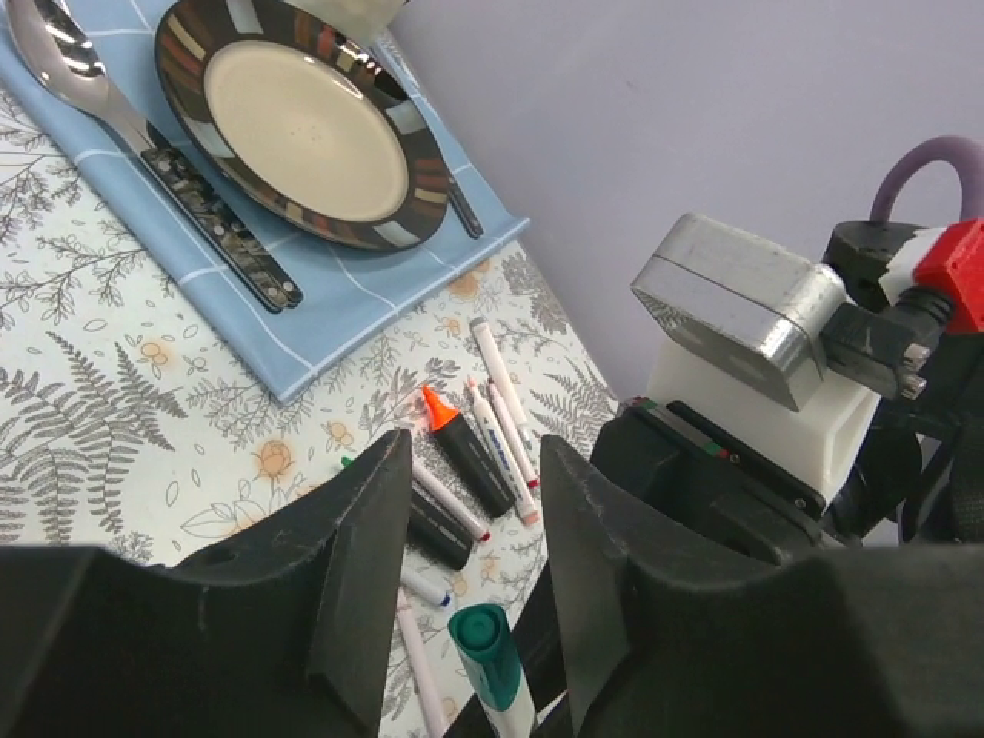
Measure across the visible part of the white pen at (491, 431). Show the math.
True size: about 11.3 cm
Endpoints: (468, 379), (533, 523)
Size in the image = sqrt((533 - 468)^2 + (523 - 379)^2) = 158 px
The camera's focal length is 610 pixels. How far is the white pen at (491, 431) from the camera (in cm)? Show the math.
Depth = focal length * true size / size in the image = 610 * 11.3 / 158 = 43.6 cm
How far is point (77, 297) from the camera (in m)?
0.293
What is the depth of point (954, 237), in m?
0.123
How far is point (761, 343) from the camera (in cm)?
12.3
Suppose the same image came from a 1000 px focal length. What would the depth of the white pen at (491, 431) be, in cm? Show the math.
Depth = focal length * true size / size in the image = 1000 * 11.3 / 158 = 71.5 cm
